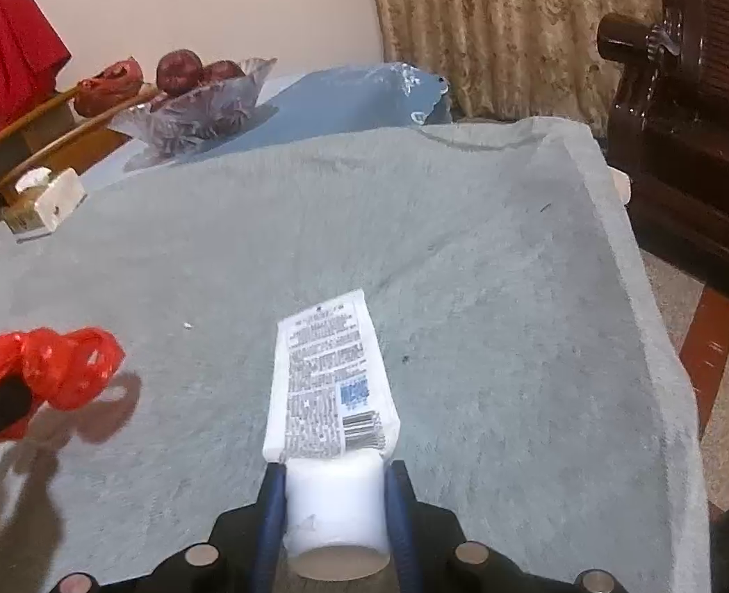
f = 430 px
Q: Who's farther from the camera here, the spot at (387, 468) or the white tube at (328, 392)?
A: the white tube at (328, 392)
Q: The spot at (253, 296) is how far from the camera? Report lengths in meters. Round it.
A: around 0.24 meters
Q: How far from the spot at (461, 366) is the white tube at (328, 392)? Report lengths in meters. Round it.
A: around 0.06 meters
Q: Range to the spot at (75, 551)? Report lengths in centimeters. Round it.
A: around 13 centimeters
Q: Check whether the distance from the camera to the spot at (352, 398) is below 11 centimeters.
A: no
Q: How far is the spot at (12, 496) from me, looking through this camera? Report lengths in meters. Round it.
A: around 0.15 meters
